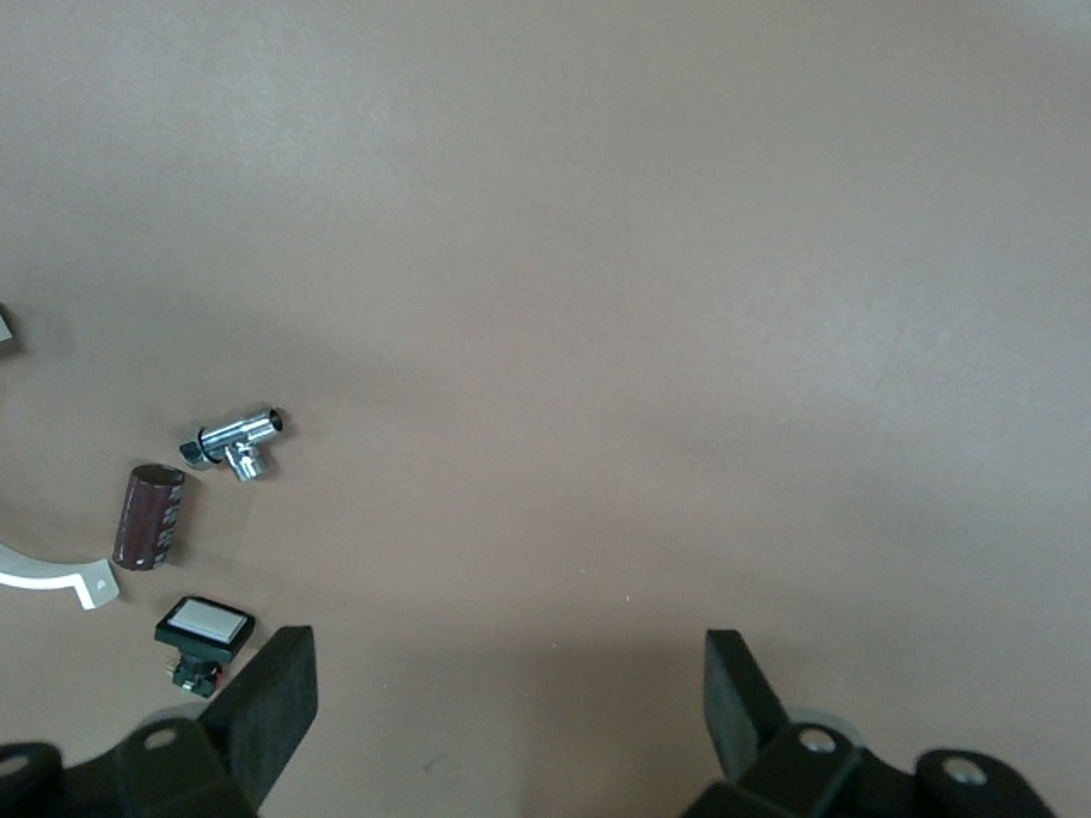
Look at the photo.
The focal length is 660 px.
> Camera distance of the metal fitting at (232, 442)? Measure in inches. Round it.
About 16 inches.
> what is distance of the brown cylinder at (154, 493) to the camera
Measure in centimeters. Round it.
About 40 centimeters.
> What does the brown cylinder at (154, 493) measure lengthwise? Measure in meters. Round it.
About 0.07 meters.
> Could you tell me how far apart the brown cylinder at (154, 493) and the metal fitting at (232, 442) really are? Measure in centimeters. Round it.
About 6 centimeters.
